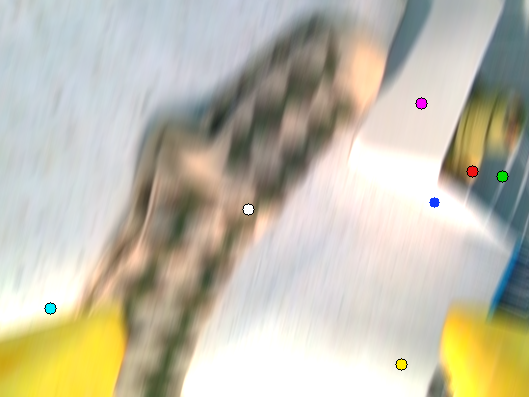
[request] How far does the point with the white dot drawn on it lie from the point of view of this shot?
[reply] 242 millimetres.
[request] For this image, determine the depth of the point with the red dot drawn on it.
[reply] 279 millimetres.
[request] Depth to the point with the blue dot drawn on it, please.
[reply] 373 millimetres.
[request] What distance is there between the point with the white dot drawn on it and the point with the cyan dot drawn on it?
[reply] 121 millimetres.
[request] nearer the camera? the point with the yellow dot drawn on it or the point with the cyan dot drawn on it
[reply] The point with the cyan dot drawn on it.
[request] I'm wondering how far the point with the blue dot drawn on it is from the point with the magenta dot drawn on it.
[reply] 141 millimetres.
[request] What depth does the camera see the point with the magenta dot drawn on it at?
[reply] 267 millimetres.
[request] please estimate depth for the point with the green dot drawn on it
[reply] 330 millimetres.
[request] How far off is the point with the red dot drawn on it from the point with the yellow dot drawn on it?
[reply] 319 millimetres.
